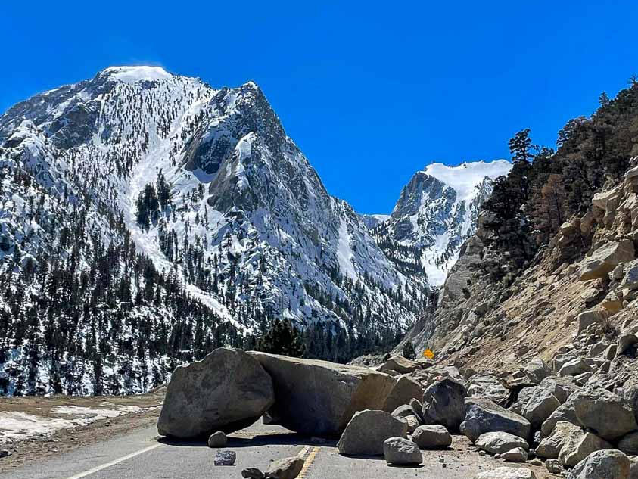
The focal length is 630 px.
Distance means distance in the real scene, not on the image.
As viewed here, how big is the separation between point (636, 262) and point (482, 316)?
20.8 m

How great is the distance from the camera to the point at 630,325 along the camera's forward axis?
60.2 ft

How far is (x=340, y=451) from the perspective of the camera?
1601 cm

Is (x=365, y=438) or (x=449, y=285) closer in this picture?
(x=365, y=438)

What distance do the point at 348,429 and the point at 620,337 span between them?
8283 millimetres

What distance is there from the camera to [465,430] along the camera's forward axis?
1720 cm

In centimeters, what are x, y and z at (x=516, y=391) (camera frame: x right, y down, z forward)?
(615, 474, 1904)

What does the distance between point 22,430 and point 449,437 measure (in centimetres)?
1367

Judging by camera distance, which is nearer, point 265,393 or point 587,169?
point 265,393

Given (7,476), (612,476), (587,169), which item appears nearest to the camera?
(612,476)

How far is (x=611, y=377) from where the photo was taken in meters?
16.3

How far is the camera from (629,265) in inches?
960

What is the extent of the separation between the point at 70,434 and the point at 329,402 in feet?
28.2

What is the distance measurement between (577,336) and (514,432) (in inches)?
317

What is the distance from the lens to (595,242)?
103ft

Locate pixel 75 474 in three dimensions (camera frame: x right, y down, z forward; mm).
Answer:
(-4748, 4606, 12374)

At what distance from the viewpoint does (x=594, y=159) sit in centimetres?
4062

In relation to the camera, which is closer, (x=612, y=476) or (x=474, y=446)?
(x=612, y=476)

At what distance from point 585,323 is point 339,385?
925cm

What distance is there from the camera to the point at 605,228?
103ft

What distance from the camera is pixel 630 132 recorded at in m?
36.3

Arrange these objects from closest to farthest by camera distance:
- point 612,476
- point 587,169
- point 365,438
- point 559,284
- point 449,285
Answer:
point 612,476 < point 365,438 < point 559,284 < point 587,169 < point 449,285

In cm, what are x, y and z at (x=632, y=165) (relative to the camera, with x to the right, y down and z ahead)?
(1603, -380, 3151)
